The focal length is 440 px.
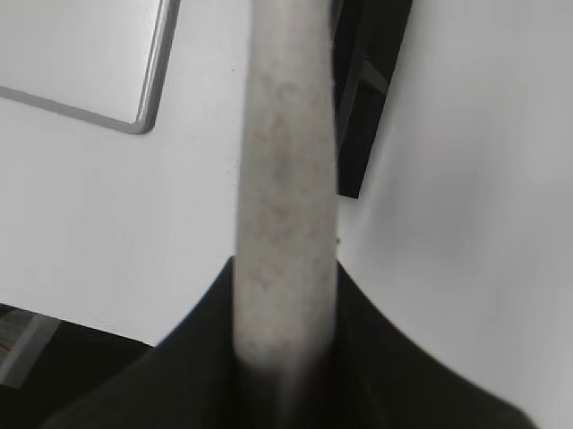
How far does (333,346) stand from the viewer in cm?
8.6

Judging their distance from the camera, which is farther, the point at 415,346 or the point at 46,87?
the point at 46,87

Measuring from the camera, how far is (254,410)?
8.4 cm

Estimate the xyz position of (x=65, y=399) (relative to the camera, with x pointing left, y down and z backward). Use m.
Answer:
(0.282, 0.256, -0.561)

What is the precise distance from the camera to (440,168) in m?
0.315

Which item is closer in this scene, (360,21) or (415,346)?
(415,346)

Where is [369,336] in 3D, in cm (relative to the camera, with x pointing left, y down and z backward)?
(-1.5, 2.5, -7.9)

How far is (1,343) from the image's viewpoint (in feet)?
3.754

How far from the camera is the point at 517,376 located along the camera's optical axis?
346mm

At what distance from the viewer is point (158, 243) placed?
13.53 inches

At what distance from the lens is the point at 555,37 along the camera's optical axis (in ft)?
0.954

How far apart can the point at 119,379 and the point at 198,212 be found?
0.273m

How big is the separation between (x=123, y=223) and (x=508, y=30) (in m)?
0.307

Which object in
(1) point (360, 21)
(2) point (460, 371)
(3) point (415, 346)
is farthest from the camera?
(2) point (460, 371)

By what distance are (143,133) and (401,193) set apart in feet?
0.640

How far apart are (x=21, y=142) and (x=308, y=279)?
33.3 centimetres

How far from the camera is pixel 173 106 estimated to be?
12.66 inches

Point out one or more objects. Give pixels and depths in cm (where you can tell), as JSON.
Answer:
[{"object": "board", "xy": [144, 117], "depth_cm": 31.9}, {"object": "stand", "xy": [366, 89]}, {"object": "handle", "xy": [285, 179], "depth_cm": 7.7}]
